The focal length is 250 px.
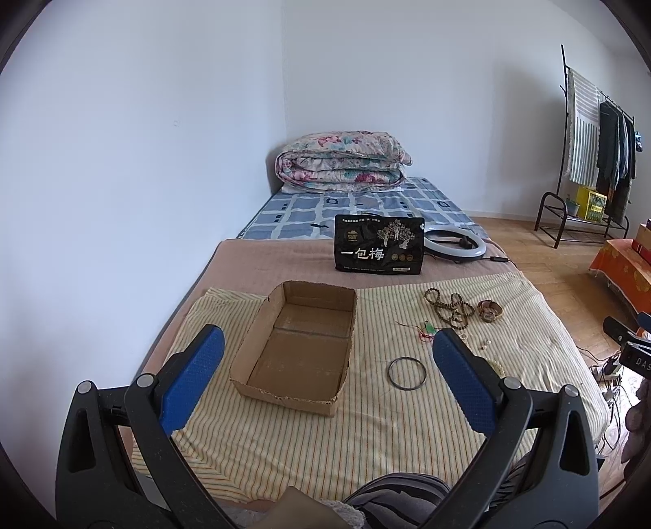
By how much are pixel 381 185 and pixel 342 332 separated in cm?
104.8

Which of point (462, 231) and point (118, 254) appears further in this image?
point (462, 231)

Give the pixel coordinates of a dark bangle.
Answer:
[407,373]

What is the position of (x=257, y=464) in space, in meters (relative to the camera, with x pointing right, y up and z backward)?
(-0.096, -0.292, -0.252)

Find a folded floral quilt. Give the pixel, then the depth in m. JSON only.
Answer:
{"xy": [341, 160], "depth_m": 1.274}

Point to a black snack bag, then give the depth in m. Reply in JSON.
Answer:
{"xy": [379, 243], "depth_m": 0.634}

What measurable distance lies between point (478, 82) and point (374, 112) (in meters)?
0.897

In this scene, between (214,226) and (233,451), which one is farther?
(214,226)

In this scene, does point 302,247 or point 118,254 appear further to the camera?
point 302,247

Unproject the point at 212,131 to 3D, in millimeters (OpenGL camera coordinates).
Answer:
(-368, 406, -681)

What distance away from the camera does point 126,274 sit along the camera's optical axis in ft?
1.250

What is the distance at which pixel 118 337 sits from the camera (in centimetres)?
34.2

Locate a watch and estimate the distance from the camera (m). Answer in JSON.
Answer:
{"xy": [490, 311], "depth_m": 0.490}

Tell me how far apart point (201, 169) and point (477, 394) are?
786 mm

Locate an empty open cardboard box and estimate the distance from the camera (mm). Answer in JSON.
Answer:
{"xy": [297, 346], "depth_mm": 447}

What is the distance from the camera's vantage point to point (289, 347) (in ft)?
1.461

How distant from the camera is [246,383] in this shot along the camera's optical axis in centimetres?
37.2

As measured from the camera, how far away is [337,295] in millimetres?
514

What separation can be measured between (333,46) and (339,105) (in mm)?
460

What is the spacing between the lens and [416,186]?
4.866 ft

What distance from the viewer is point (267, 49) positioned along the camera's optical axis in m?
1.044

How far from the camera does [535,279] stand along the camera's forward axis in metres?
1.078
